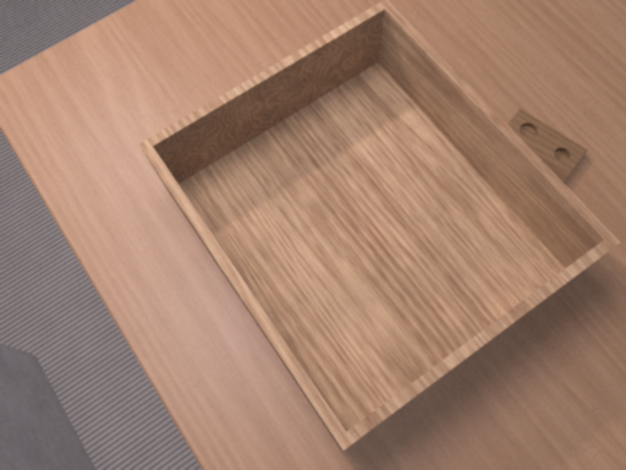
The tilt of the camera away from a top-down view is 21°.
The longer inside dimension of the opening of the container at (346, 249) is 26.3 centimeters.
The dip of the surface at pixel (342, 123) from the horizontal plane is 0°.
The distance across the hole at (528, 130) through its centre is 1.7 centimeters.
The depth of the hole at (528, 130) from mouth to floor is 0.5 centimeters.
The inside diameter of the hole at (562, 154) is 1.4 centimeters.
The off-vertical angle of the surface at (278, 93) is 0°.
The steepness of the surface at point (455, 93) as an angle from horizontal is 89°.
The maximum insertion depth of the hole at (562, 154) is 0.6 centimeters.
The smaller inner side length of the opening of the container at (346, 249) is 23.2 centimeters.
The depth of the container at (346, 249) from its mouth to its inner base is 7.3 centimeters.
